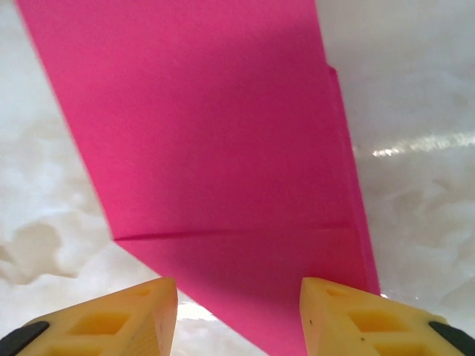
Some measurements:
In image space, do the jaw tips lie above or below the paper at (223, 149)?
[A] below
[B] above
A
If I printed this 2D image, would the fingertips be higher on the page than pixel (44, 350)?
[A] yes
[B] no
A
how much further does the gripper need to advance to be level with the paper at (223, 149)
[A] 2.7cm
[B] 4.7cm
A
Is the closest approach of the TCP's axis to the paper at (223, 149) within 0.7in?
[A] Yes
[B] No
B
